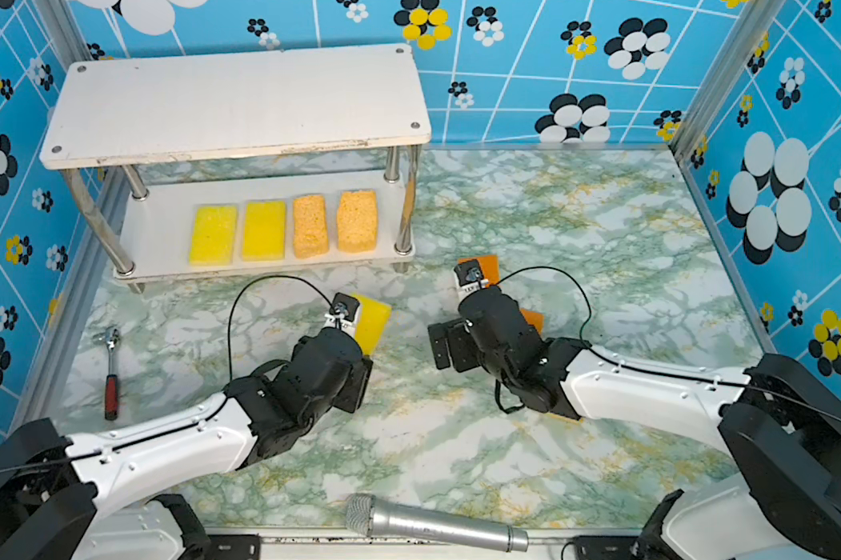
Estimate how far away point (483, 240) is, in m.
1.09
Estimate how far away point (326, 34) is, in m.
1.07
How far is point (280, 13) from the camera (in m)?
1.04
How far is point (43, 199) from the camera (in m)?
1.01
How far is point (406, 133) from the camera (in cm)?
76.9
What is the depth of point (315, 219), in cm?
99.2
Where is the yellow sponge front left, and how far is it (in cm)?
(263, 221), 101.7 cm
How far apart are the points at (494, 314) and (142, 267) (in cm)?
59.4
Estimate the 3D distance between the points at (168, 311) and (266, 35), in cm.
51.8
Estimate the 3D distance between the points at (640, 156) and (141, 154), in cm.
97.1
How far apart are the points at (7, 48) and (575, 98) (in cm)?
101.4
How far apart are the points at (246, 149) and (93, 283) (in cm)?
49.3
